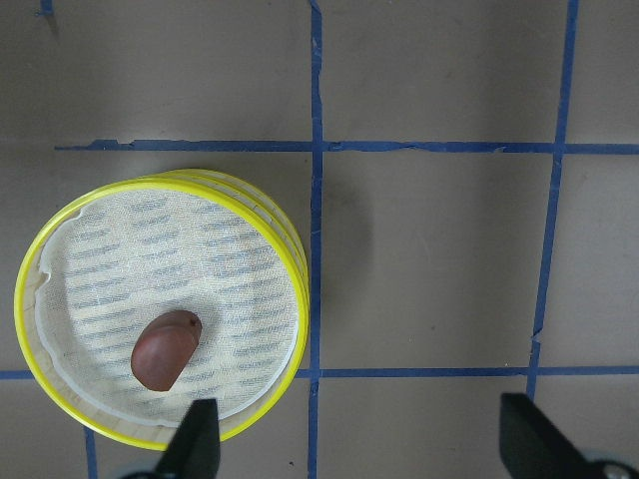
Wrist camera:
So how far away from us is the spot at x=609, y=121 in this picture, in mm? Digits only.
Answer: 448
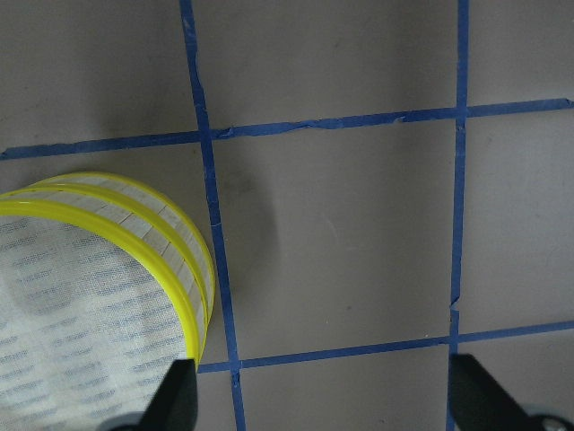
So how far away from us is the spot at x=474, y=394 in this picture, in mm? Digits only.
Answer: 125
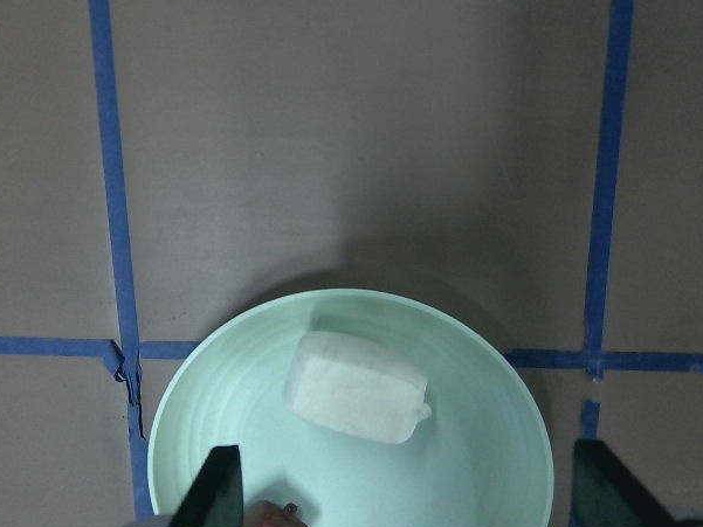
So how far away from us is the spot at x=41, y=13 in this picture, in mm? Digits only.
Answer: 258
